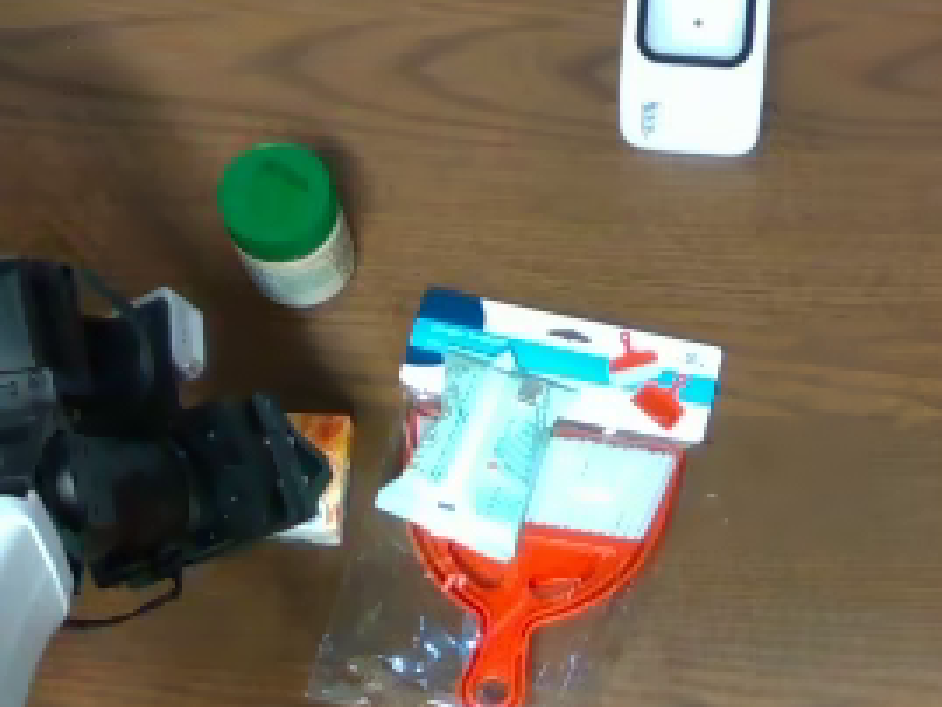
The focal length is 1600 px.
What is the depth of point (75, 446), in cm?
61.5
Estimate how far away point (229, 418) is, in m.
0.750
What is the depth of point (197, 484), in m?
0.747
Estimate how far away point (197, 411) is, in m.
0.756
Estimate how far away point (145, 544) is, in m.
0.725
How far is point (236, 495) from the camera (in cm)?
75.0
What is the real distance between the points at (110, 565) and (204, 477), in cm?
7.1
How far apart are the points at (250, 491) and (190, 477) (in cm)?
2.8
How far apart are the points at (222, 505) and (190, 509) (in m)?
0.016
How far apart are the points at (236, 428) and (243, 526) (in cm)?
4.6
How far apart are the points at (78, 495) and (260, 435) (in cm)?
17.1
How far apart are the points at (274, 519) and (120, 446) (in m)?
0.080
